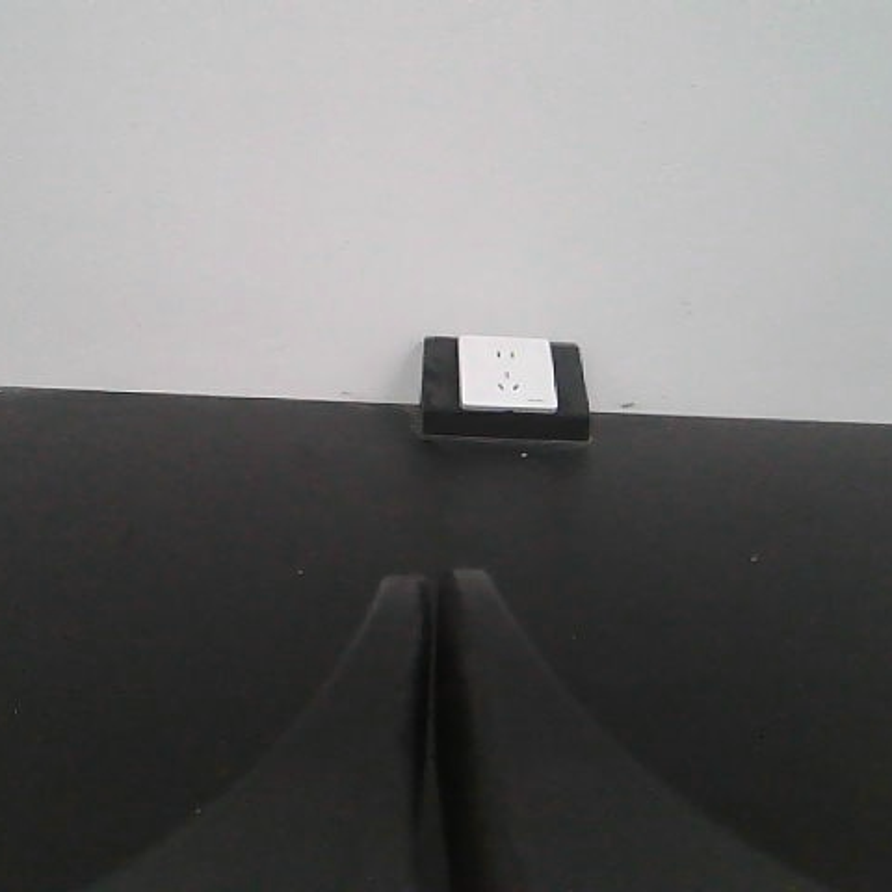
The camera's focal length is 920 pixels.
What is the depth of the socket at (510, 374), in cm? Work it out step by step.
Physical span ≈ 8.4 cm
Edge pixels: (459, 374), (552, 374)
Span in the image = 552 − 459 = 93 px
Depth = focal length × physical span ÷ span in the image = 920 × 8.4 ÷ 93 = 83.1 cm
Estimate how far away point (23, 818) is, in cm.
35.4
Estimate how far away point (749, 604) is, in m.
0.547
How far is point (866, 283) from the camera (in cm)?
86.9
